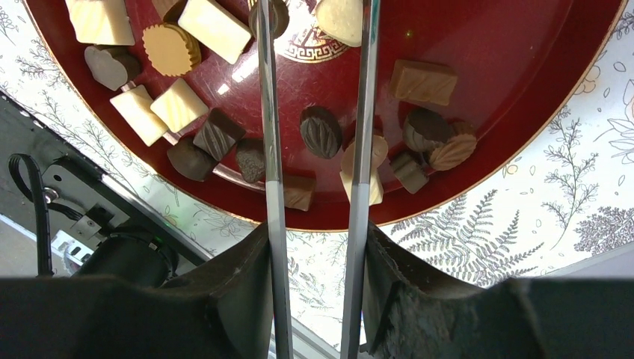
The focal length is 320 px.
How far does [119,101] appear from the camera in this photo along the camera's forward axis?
0.201 meters

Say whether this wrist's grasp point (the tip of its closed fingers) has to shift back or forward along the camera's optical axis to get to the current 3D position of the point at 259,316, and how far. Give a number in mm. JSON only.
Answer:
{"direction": "back", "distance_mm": 57}

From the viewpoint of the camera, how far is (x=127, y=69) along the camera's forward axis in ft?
0.635

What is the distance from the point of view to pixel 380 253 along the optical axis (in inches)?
3.81

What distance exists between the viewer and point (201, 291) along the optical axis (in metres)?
0.065

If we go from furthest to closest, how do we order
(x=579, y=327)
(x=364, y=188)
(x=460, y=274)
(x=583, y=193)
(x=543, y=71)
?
(x=460, y=274) → (x=583, y=193) → (x=543, y=71) → (x=364, y=188) → (x=579, y=327)

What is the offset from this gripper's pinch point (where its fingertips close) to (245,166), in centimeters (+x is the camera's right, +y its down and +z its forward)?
(-5.0, -3.0, 7.3)

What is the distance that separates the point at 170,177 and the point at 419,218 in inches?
7.50

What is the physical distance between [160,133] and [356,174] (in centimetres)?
15.6

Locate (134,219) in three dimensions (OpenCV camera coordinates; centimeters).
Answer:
(-16.0, 3.1, 27.6)

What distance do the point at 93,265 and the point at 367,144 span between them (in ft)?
0.789

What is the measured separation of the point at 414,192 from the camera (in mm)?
214

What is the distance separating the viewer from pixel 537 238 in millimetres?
262

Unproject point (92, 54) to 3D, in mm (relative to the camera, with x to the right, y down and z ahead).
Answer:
(-136, -76, 190)

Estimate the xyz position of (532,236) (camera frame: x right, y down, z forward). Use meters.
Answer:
(0.173, 0.044, 0.261)

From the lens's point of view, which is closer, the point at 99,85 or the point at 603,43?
the point at 603,43

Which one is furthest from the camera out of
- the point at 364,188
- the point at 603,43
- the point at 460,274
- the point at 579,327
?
the point at 460,274

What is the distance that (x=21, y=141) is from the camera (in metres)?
0.249

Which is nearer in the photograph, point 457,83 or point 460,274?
point 457,83

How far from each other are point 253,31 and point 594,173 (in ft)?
0.811

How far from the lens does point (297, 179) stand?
0.241 m

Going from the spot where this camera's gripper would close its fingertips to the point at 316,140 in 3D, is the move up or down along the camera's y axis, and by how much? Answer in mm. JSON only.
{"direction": "up", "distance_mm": 45}

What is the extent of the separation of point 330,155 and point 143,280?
18.3cm

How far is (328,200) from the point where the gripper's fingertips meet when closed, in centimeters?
10.1

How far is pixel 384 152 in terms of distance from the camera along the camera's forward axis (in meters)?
0.207

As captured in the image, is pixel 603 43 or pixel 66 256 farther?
pixel 66 256

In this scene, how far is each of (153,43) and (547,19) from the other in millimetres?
219
